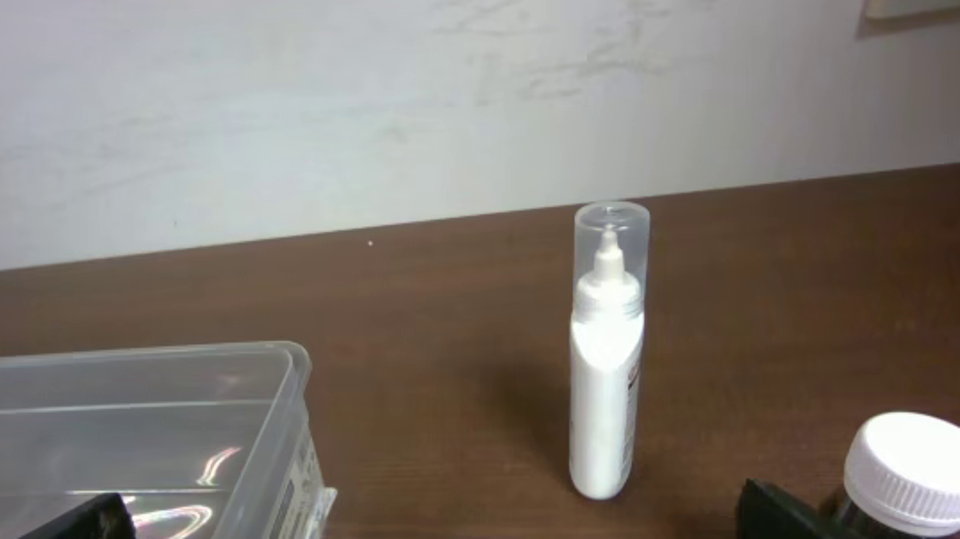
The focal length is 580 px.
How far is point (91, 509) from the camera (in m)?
0.081
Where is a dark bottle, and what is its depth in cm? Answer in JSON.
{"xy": [909, 495], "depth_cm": 15.4}
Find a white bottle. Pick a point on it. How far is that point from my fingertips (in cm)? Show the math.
Where the fingertips would meet: at (409, 524), depth ≈ 9.5 cm
White bottle: at (607, 322), depth ≈ 24.7 cm
Ahead = object depth - fingertip depth = 24.7 - 9.5 = 15.2 cm
Right of the fingertips ≈ 8.4 cm
Down from the fingertips ≈ -3.0 cm
Straight-line distance = √(ahead² + right² + down²) = √(15.2² + 8.4² + (-3.0)²) = 17.6 cm
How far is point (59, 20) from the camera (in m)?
0.550
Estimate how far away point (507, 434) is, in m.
0.341
